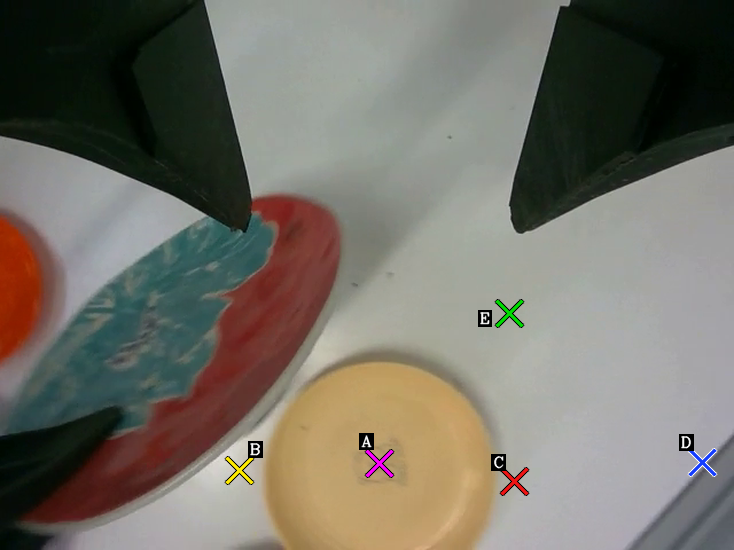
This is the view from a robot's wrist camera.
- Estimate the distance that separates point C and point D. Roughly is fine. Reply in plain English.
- The distance from point C to point D is 172 mm.
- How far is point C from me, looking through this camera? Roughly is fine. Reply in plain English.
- From the viewpoint of this photo, point C is 405 mm away.
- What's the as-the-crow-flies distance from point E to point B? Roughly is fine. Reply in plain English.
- A string stretched from point E to point B would measure 284 mm.
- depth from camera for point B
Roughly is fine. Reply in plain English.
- In camera coordinates, point B has a depth of 405 mm.
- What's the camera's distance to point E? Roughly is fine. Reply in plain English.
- The z-distance from the camera to point E is 408 mm.
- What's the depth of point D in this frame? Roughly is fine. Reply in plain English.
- The camera sees point D at a depth of 404 mm.
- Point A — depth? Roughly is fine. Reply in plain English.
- Point A sits 402 mm from the camera.
